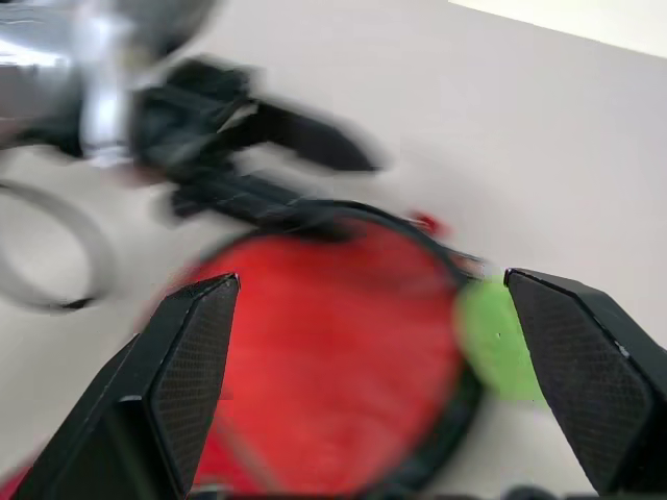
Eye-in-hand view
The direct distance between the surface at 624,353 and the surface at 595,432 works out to 0.6 inches.
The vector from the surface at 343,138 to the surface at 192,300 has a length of 6.0 inches.
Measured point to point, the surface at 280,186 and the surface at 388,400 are 4.6 inches apart.
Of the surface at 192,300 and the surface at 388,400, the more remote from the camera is the surface at 388,400.
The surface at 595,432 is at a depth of 2.8 inches.
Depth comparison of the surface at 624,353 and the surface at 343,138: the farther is the surface at 343,138.
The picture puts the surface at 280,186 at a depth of 7.8 inches.
